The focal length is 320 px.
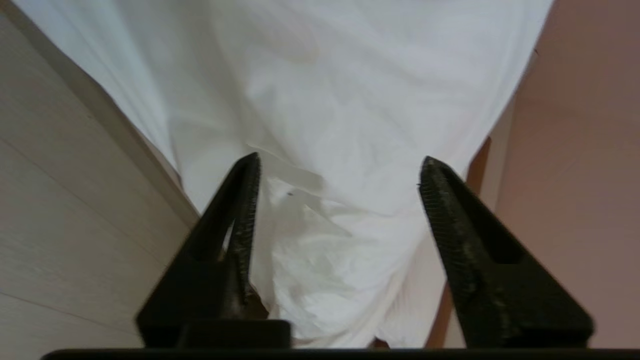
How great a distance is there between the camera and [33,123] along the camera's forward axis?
1.786 feet

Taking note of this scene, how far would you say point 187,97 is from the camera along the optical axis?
0.296 meters

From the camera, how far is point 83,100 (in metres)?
0.573

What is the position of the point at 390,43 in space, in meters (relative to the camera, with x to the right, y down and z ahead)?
(0.032, -0.064, 0.150)

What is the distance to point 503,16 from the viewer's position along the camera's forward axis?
19.4 centimetres

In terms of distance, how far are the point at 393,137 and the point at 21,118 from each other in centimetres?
63.3

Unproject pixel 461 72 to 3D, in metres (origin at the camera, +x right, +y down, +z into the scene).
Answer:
(0.084, -0.065, 0.192)

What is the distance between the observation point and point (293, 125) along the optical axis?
7.18 inches

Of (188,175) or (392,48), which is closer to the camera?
(392,48)

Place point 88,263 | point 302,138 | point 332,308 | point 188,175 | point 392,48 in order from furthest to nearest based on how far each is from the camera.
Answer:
1. point 88,263
2. point 332,308
3. point 188,175
4. point 302,138
5. point 392,48

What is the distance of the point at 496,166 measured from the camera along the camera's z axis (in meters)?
2.129

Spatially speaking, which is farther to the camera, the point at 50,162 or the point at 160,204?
the point at 160,204

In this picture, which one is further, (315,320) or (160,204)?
(160,204)

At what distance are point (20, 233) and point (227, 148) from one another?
1.747 feet

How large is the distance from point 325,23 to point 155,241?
94.8 centimetres

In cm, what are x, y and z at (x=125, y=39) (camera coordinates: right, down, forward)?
(-15.3, -11.1, 24.9)

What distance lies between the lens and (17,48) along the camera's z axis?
48.9cm

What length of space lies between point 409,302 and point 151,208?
1.063 m

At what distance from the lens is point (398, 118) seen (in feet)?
0.638

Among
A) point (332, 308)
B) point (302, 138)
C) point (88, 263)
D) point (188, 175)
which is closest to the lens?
point (302, 138)

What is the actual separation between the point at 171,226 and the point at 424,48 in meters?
0.956

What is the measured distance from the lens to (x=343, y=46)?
147 millimetres

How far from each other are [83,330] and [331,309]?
0.667 meters
